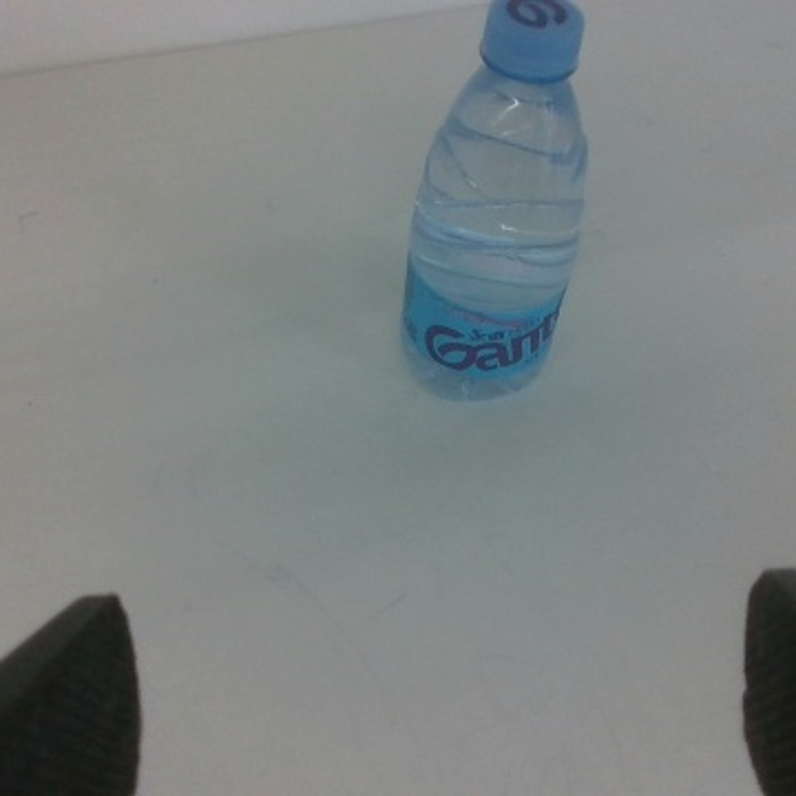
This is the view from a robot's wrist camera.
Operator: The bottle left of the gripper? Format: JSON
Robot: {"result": false}
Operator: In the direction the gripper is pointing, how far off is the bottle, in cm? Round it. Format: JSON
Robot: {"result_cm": 25}
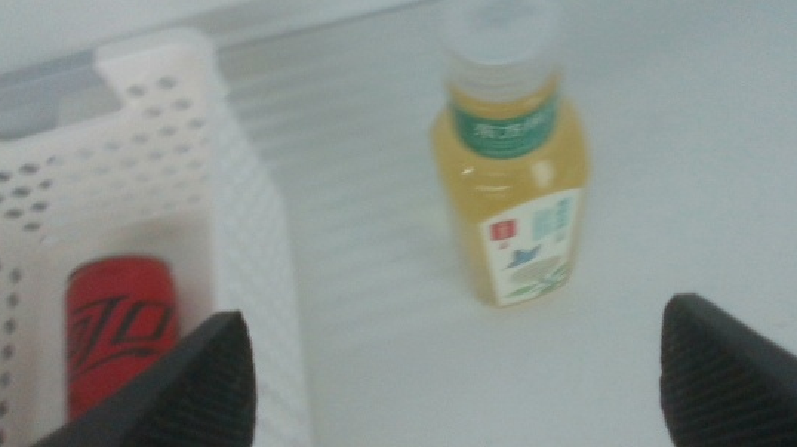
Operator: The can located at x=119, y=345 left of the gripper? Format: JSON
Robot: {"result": true}
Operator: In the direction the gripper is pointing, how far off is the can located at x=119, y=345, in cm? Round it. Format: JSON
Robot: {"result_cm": 18}
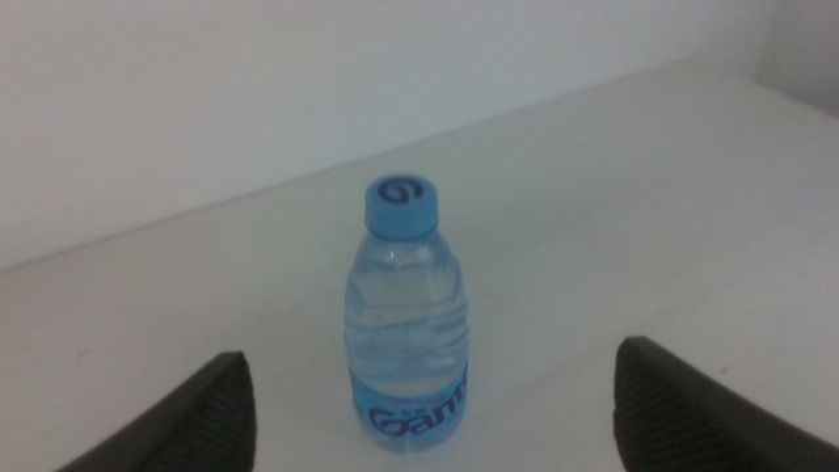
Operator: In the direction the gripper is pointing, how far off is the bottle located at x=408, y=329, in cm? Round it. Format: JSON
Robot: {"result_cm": 14}
